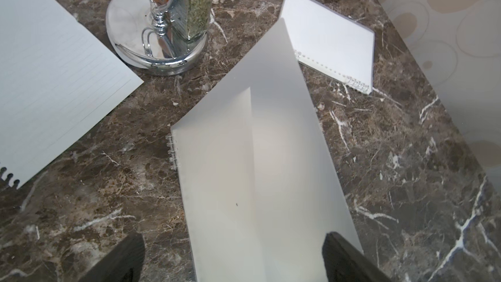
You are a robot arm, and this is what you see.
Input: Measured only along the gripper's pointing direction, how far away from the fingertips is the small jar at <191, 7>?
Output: Around 21.2 cm
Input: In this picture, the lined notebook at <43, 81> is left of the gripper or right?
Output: Left
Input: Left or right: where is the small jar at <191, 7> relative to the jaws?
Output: Left
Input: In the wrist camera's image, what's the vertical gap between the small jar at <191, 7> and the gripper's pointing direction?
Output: Up 10.9 cm
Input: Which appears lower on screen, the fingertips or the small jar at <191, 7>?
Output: The fingertips
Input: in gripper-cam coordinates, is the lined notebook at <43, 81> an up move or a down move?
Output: Up
